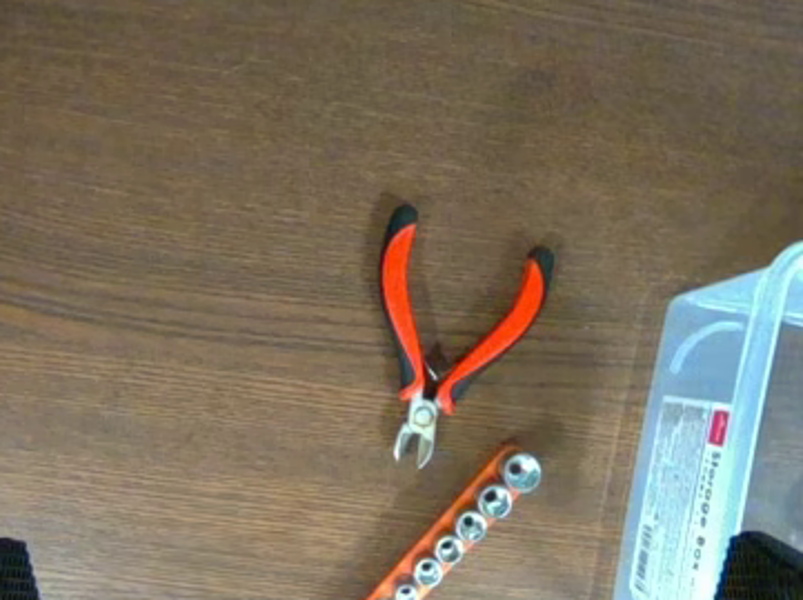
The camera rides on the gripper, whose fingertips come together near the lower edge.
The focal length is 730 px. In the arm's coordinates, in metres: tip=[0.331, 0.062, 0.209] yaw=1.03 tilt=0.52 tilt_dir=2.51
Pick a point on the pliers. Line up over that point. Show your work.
Pliers: pixel (432, 394)
Spot straight below the gripper: (354, 428)
Offset right in the image ~ 0.033 m
Offset up in the image ~ 0.015 m
Image right, in the arm's axes = (cos(yaw), sin(yaw)) = (cos(1.03), sin(1.03)) = (0.515, 0.857)
Image up, in the arm's axes = (-sin(yaw), cos(yaw)) = (-0.857, 0.515)
Move = offset right * image right + offset up * image up = 0.033 * (0.515, 0.857) + 0.015 * (-0.857, 0.515) = (0.004, 0.036) m
Goal = tip + move = (0.331, 0.062) + (0.004, 0.036) = (0.335, 0.098) m
Length of the move = sqrt(0.004**2 + 0.036**2) = 0.036 m
Already lined up (within 0.02 m)? 0.036 >= 0.02, so no
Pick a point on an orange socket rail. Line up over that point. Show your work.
Orange socket rail: pixel (506, 481)
Spot straight below the gripper: (354, 428)
Offset right in the image ~ 0.064 m
Offset up in the image ~ -0.021 m
Image right, in the arm's axes = (cos(yaw), sin(yaw)) = (cos(1.03), sin(1.03)) = (0.515, 0.857)
Image up, in the arm's axes = (-sin(yaw), cos(yaw)) = (-0.857, 0.515)
Move = offset right * image right + offset up * image up = 0.064 * (0.515, 0.857) + (-0.021) * (-0.857, 0.515) = (0.051, 0.044) m
Goal = tip + move = (0.331, 0.062) + (0.051, 0.044) = (0.382, 0.106) m
Length of the move = sqrt(0.051**2 + 0.044**2) = 0.067 m
Already lined up (within 0.02 m)? 0.067 >= 0.02, so no
